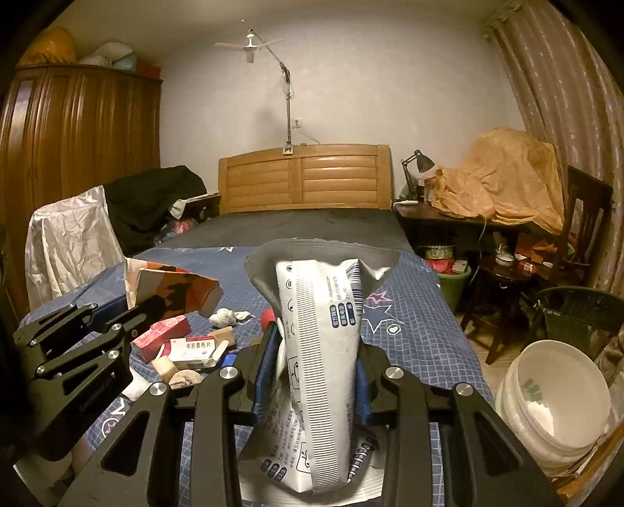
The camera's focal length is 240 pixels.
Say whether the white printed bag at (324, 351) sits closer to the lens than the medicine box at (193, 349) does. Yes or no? yes
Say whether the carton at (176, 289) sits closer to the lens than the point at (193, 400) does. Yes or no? no
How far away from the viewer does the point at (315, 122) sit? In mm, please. 1708 mm
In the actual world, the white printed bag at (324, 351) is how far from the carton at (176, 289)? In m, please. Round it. 0.12 m
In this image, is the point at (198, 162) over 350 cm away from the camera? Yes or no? no
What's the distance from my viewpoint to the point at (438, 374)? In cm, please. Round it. 29 cm
